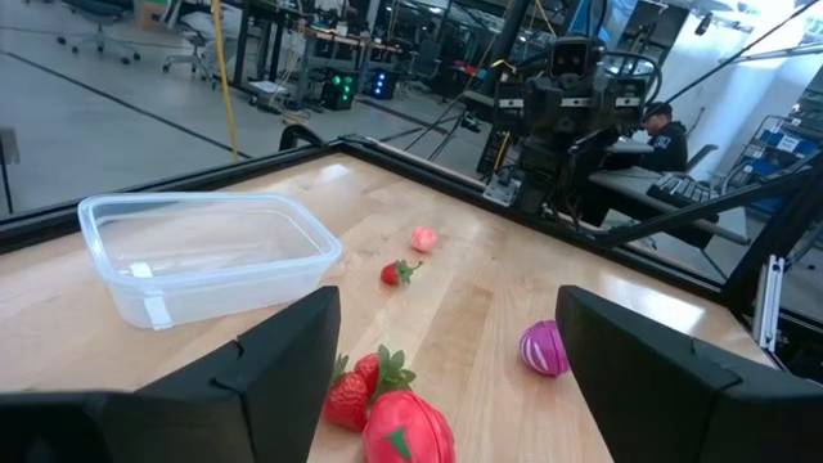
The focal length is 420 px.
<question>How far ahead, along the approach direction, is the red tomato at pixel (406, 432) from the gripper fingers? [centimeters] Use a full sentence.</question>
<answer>Along where the gripper points, the separation between its tips and the red tomato at pixel (406, 432) is 7.3 centimeters.</answer>
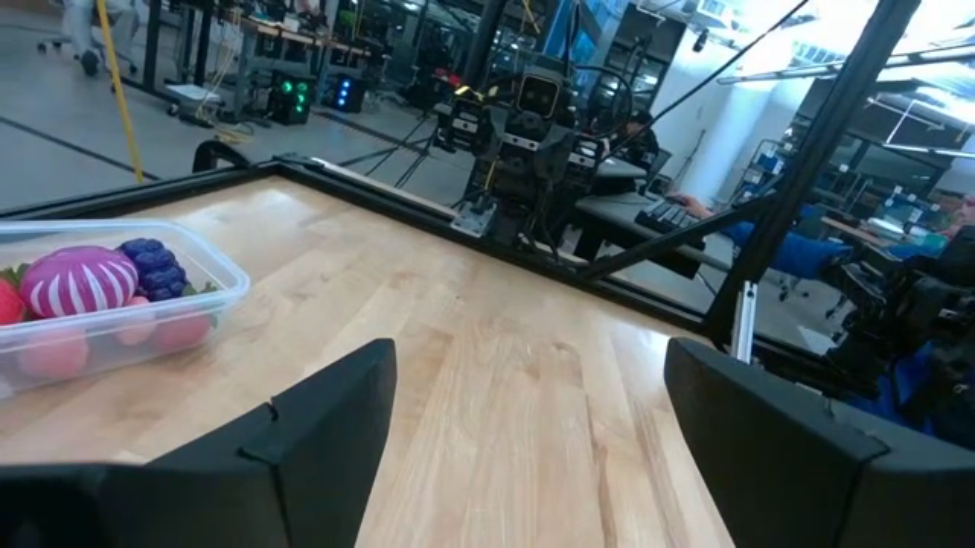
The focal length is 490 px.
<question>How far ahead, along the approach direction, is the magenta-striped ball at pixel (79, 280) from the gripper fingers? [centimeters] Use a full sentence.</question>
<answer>Along where the gripper points, the separation between its tips and the magenta-striped ball at pixel (79, 280) is 17.1 centimeters.</answer>
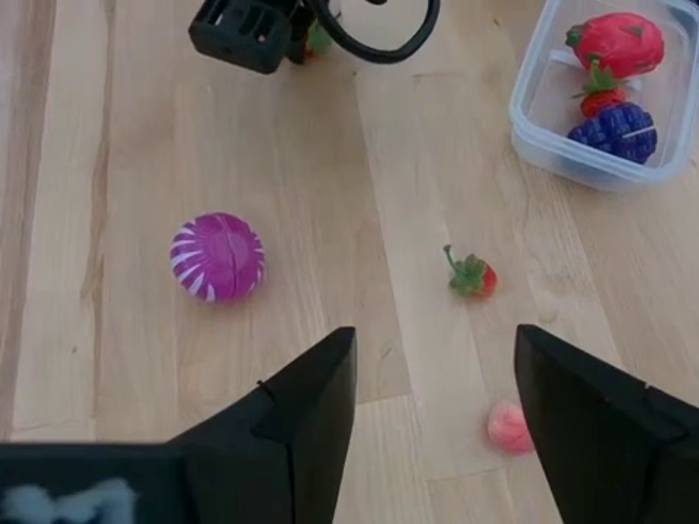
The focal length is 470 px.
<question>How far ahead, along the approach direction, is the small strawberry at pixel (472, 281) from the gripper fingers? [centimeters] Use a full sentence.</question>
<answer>Along where the gripper points, the separation between its tips and the small strawberry at pixel (472, 281) is 18.8 centimeters.</answer>
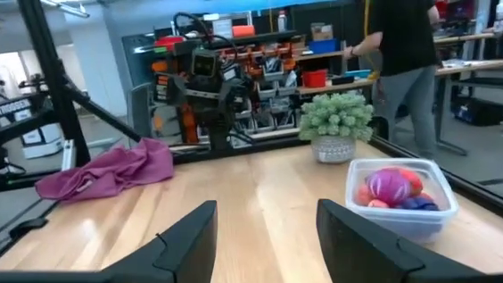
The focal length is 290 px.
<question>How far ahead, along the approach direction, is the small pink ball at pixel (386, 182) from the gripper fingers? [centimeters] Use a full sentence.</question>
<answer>Along where the gripper points, the separation between its tips and the small pink ball at pixel (386, 182) is 26.4 centimeters.</answer>
